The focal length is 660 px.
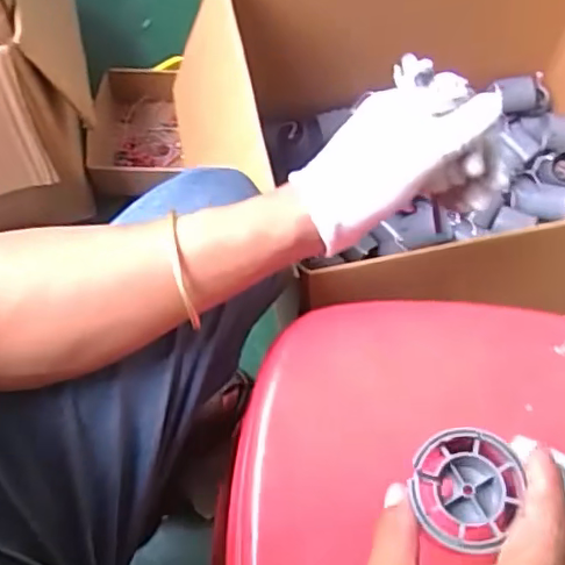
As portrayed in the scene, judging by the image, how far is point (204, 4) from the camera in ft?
2.480

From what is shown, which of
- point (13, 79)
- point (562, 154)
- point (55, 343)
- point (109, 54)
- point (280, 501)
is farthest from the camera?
point (109, 54)

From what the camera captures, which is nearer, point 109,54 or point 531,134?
point 531,134

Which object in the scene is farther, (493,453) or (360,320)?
(360,320)

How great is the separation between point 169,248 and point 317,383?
0.450 feet

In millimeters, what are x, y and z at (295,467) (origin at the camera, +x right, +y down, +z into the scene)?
(9, 116, 421)

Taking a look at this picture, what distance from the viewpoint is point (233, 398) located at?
84.7 cm

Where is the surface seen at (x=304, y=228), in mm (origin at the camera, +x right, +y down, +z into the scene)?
(12, -31, 375)

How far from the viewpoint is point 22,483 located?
16.09 inches

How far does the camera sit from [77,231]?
39.4 centimetres

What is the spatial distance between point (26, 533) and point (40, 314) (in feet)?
0.451

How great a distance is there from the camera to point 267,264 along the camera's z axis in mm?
396

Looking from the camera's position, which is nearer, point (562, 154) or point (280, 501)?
point (280, 501)

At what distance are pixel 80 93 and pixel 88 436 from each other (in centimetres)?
58.9

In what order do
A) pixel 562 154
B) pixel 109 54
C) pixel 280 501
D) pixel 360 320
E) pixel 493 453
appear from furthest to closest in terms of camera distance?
1. pixel 109 54
2. pixel 562 154
3. pixel 360 320
4. pixel 280 501
5. pixel 493 453

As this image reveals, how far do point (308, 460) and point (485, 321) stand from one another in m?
0.155

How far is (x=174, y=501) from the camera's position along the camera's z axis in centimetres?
80.6

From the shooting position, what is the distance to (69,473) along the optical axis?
415 mm

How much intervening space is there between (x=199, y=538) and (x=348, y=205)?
57.8 cm

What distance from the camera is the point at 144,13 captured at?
1.173 m

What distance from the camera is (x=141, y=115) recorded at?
1083 mm

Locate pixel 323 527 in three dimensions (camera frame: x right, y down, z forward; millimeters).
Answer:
(25, 147, 404)

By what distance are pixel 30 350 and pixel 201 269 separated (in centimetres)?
10.3
